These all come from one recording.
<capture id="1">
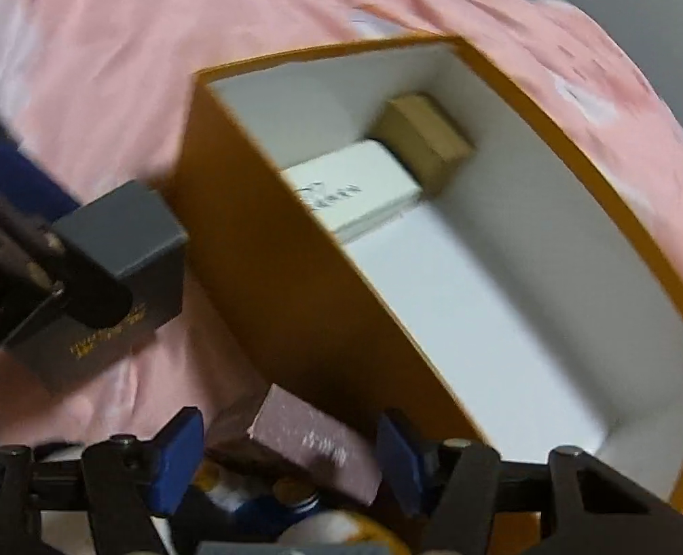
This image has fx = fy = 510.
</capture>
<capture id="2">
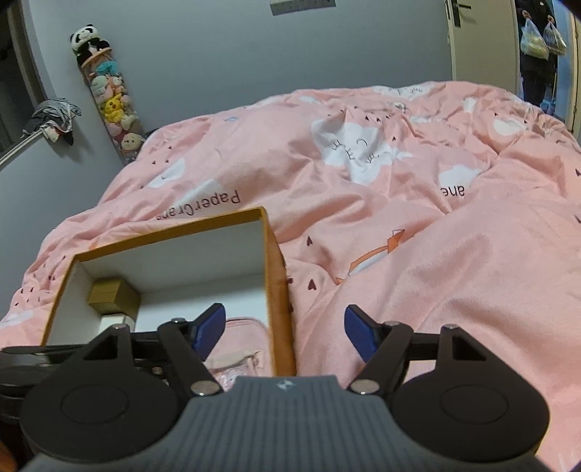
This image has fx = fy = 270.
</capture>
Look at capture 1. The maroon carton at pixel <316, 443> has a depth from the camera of 18.1 cm.
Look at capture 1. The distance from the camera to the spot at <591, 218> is 31.5 cm.
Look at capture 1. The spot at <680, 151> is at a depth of 53.3 cm.
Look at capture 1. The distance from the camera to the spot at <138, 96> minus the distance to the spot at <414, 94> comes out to -10.5 cm.
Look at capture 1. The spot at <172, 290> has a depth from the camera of 19.1 cm.
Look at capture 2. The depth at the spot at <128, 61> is 140.9 cm.
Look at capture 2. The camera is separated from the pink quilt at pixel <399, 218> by 34.2 cm.
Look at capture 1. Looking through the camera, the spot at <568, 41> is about 67.8 cm away.
